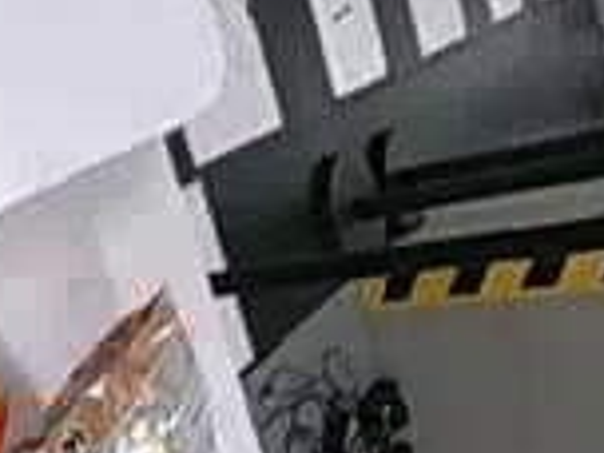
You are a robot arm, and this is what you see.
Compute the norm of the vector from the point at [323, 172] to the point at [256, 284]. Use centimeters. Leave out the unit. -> 76.4
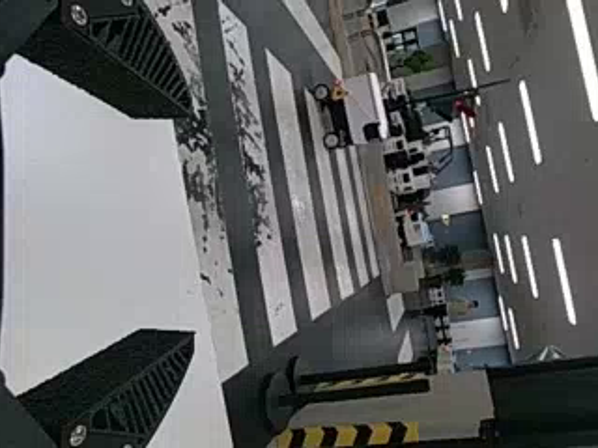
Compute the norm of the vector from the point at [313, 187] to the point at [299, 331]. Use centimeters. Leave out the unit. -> 147.3
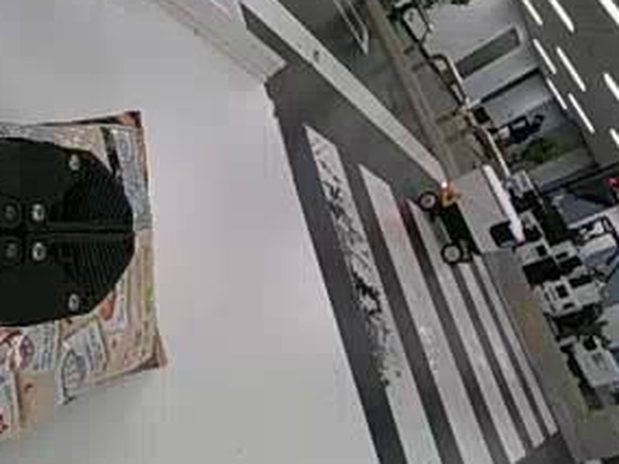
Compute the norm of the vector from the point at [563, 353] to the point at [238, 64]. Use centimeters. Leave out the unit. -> 841.5
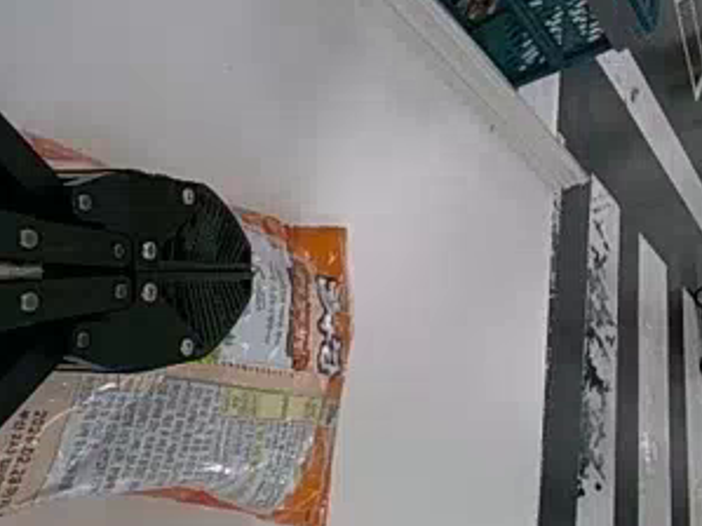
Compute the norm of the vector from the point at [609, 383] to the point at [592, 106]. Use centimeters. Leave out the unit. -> 156.6
